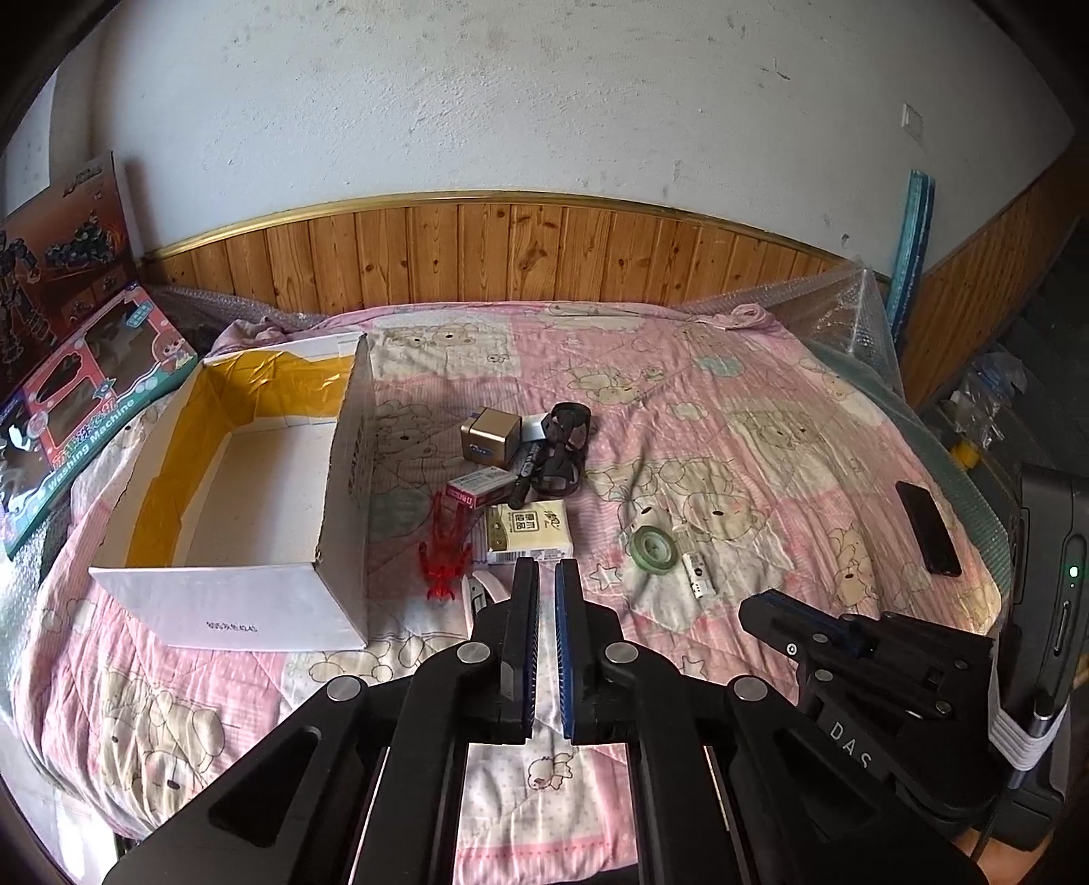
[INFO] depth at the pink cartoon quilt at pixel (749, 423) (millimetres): 563
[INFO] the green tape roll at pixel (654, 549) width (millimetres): 50
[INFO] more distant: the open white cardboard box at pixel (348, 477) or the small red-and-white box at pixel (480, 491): small red-and-white box
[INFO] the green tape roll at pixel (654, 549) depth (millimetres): 388
